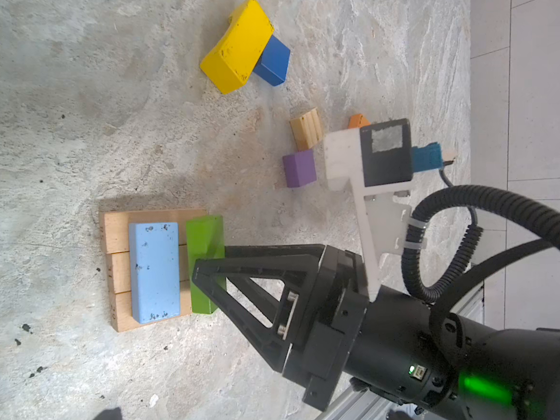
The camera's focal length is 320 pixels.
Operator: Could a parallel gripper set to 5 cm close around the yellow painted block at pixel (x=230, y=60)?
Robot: Yep.
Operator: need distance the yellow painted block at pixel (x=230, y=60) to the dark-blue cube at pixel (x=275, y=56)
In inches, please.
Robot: It's about 2.5 in.
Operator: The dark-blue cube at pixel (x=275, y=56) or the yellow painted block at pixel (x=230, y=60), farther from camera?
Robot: Probably the dark-blue cube.
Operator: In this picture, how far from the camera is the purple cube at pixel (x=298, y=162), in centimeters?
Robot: Maybe 30.8 cm.
